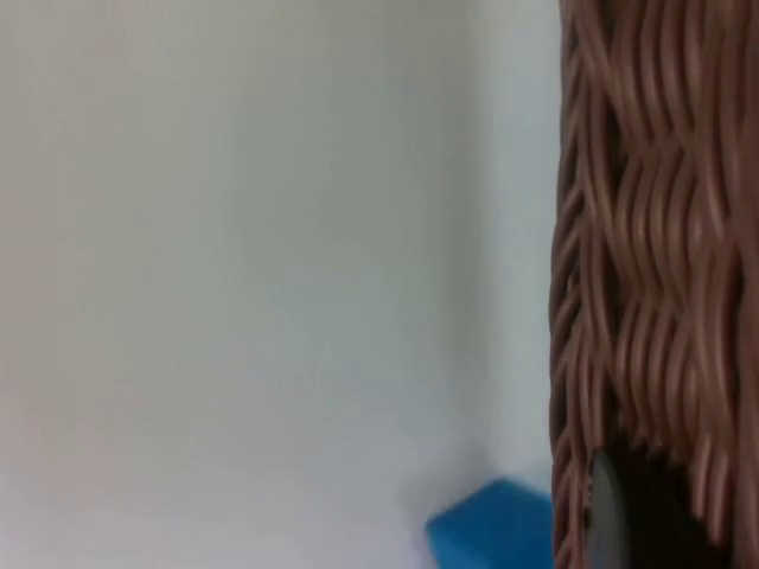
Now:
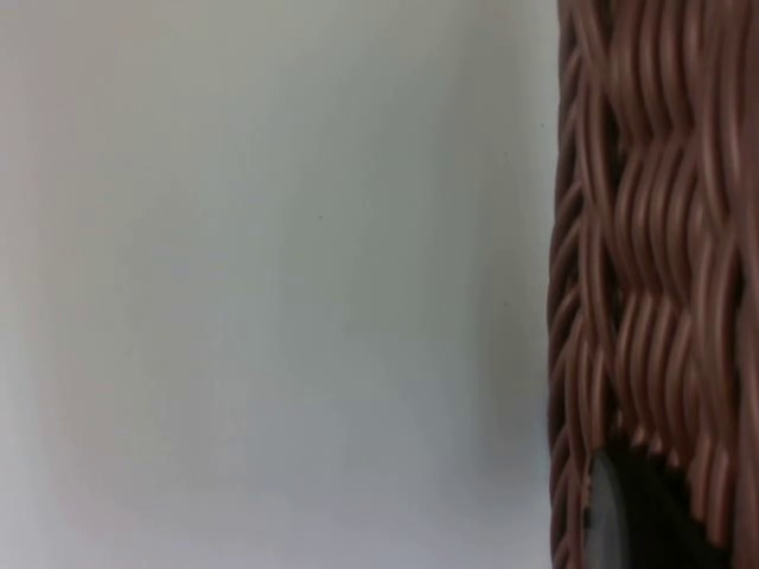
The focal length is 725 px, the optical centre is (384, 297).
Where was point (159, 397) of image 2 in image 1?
out of view
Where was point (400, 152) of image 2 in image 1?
[187, 336]
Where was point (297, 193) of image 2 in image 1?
[66, 422]
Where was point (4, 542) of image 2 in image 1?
out of view
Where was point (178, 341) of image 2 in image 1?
out of view
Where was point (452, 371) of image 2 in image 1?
[294, 543]
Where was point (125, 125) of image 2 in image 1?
out of view
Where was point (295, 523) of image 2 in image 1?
out of view
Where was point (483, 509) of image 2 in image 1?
out of view
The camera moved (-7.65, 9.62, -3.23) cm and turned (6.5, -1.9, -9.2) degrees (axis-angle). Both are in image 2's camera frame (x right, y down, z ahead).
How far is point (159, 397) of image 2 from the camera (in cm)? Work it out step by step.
Same point in image 1: out of view, so can't triangulate
Depth: about 26.6 cm
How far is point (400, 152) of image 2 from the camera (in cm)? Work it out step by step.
Same point in image 1: (187, 336)
Lens distortion: small
Corrected for the turn = (187, 336) rotated by (-6.5, 1.9, 9.2) degrees = (200, 388)
Disparity in y = 388 - 152 = 236 px
Pixels from centre = 388 - 297 = 91 px
Depth = (focal length * move down - pixels from centre * move ahead) / disparity = (725 * 9.62 - 91 * (-3.23)) / 236 = (6974.5 - (-293.93)) / 236 = 7268.43 / 236 = 30.8 cm
